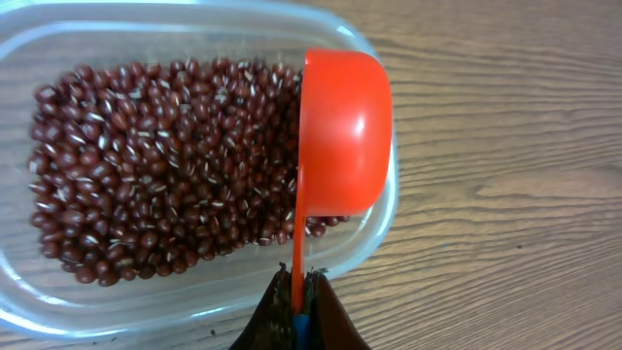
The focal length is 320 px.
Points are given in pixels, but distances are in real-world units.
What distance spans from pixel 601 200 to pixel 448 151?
0.224m

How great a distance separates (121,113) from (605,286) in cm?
47.6

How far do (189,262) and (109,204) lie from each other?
0.132ft

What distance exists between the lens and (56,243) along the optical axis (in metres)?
0.117

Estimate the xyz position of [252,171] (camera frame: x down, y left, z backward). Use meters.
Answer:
(-0.001, 0.027, -0.152)

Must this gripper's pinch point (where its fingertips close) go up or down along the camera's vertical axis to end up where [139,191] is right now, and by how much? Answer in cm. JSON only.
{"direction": "up", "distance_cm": 2.8}

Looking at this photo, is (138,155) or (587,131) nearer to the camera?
(138,155)

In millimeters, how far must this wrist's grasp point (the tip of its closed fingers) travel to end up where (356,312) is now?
147

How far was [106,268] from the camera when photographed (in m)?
0.122

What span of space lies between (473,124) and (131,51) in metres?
0.256

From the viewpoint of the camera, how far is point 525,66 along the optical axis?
0.292 m

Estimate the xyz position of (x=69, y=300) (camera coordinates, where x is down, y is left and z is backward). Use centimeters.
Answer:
(6.4, 12.1, -15.8)

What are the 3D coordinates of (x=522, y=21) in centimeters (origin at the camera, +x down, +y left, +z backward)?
(-14.1, -19.8, -29.0)

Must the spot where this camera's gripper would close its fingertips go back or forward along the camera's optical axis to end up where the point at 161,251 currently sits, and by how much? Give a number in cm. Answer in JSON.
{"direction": "forward", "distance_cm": 4.0}

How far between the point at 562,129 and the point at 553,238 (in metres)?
0.109

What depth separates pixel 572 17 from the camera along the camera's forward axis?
0.319 m

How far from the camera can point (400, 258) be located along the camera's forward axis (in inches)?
9.37

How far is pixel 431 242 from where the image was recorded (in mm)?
249

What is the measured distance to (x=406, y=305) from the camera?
24.0 cm

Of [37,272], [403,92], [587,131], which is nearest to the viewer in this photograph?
[37,272]

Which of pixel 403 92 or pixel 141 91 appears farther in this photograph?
pixel 403 92

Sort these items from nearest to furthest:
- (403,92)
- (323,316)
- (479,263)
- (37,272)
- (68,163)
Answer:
(323,316) → (68,163) → (37,272) → (403,92) → (479,263)

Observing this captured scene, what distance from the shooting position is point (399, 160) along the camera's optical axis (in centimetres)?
23.7

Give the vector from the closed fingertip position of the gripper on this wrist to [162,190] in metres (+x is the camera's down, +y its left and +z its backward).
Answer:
(-0.028, 0.062, -0.040)

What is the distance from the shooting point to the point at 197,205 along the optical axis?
14.1cm

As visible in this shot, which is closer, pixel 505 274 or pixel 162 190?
pixel 162 190

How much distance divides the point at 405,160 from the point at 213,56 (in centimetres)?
15.2
